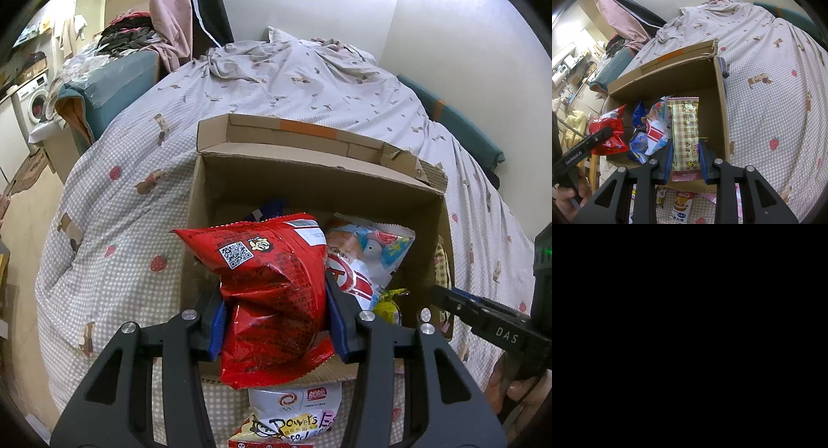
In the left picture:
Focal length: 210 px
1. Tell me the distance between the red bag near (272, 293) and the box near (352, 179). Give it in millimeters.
151
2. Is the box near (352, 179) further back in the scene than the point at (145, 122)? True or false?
false
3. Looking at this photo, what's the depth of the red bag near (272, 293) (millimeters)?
86
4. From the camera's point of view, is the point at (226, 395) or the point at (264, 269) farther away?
point at (226, 395)
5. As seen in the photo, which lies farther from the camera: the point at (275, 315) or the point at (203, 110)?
point at (203, 110)
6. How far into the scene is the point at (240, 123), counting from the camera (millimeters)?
315
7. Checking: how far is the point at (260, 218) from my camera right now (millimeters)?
225
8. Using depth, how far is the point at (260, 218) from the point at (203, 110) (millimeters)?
453
